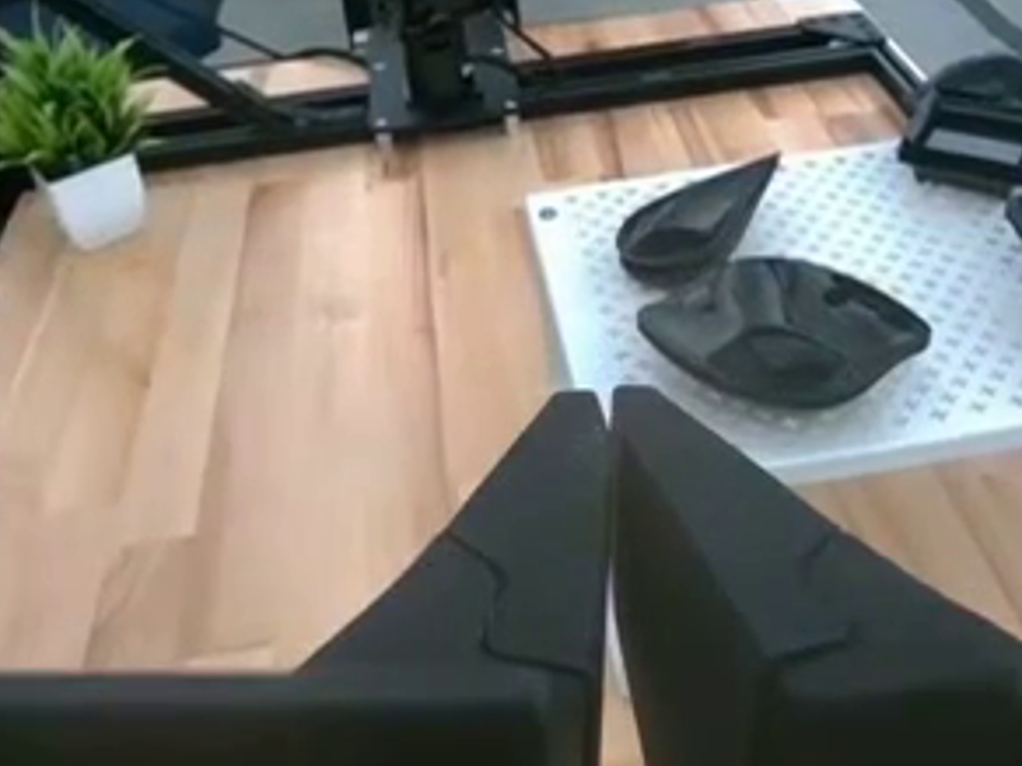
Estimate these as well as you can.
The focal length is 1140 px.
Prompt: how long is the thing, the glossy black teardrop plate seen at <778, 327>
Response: Around 9.6 cm long.

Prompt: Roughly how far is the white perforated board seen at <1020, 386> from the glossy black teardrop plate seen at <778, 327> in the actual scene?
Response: 9.8 cm

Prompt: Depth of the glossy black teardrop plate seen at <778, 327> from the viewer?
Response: Around 44.6 cm.

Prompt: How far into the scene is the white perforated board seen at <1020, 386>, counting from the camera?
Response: Around 44.6 cm.

